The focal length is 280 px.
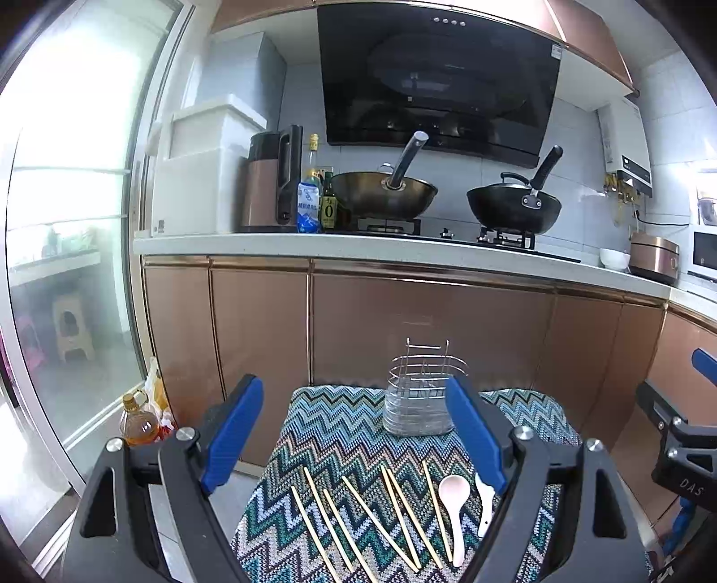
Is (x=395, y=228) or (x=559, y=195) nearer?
(x=395, y=228)

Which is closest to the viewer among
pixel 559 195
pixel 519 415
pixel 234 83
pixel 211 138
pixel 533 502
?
pixel 533 502

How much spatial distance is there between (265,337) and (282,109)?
1.020m

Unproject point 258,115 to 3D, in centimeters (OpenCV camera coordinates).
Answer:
(-28.1, -54.4, 63.3)

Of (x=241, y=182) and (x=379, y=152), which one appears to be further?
(x=379, y=152)

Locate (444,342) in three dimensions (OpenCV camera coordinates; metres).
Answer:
(0.195, 0.089, 0.577)

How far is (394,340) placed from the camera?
587 millimetres

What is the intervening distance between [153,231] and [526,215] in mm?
1036

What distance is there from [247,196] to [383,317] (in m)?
0.431

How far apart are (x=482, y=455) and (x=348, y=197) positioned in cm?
74.8

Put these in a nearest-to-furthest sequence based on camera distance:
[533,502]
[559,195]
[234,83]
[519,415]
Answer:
1. [533,502]
2. [519,415]
3. [234,83]
4. [559,195]

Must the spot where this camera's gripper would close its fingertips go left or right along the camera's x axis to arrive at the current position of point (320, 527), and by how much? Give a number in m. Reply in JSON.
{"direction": "left", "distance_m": 0.045}

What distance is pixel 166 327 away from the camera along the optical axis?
65.4 cm

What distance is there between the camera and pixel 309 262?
564 millimetres

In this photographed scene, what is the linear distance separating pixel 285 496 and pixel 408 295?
433 mm

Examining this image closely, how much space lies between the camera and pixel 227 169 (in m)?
0.556

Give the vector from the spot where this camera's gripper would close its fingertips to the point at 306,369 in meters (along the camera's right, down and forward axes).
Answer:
(-0.114, 0.125, 0.499)

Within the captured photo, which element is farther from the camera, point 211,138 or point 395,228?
point 395,228

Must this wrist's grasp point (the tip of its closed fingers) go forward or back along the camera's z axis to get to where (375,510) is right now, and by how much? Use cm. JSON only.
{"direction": "forward", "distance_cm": 16.9}

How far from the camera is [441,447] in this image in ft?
1.380

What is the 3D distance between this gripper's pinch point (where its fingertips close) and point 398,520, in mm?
304

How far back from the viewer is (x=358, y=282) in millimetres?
562

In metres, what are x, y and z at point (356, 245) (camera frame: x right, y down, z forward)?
(0.002, -0.112, 0.538)

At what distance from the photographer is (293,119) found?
39.21 inches

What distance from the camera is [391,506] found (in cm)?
30.6

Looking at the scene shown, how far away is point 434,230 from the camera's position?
106.5cm

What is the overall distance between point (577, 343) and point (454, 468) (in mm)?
482
